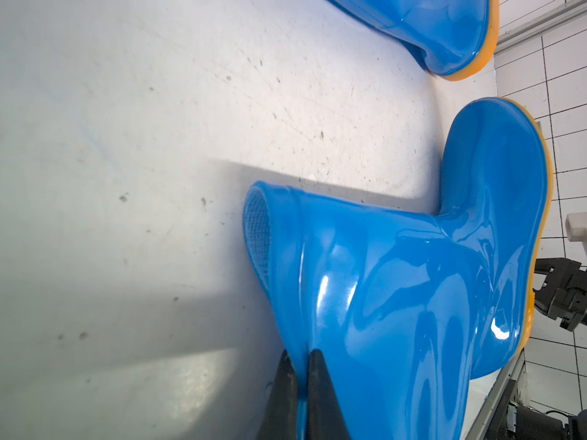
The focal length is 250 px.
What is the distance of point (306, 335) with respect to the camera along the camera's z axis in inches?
3.29

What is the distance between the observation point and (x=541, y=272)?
13.12 inches

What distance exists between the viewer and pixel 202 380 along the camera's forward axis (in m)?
0.09

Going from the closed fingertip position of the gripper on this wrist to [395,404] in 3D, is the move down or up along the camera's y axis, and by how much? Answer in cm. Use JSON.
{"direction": "down", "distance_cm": 3.5}

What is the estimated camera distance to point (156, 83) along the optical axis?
0.253ft

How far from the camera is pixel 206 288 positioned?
0.282ft

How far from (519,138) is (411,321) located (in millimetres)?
188

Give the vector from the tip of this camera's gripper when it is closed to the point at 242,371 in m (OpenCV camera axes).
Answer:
(-0.019, 0.005, 0.001)

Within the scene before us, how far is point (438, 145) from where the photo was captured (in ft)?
0.87

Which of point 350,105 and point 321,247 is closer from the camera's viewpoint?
point 321,247

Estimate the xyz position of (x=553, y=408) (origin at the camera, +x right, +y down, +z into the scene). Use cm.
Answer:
(59.0, 40.1, 56.0)

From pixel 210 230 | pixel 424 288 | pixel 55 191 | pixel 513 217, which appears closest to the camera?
pixel 55 191

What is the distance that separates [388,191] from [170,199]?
0.15 meters

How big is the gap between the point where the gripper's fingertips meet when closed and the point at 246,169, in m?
0.07

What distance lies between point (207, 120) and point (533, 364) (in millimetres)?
859

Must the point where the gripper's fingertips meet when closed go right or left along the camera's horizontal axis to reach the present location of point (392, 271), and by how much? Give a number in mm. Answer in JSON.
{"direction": "right", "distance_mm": 51}

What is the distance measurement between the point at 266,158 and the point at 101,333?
7.7cm

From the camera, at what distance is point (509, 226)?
0.681 feet

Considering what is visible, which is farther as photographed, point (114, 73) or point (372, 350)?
point (372, 350)

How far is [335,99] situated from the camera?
0.465 ft

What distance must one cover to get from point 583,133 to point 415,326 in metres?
0.79

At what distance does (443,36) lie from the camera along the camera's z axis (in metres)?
0.20

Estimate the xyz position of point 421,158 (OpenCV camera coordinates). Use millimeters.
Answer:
(121, -55, 233)

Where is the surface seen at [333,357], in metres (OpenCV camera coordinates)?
(0.016, 0.052, 0.100)

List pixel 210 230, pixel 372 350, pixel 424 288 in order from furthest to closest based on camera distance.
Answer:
pixel 424 288
pixel 372 350
pixel 210 230

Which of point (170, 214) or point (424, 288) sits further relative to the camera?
point (424, 288)

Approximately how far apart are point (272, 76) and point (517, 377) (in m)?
0.72
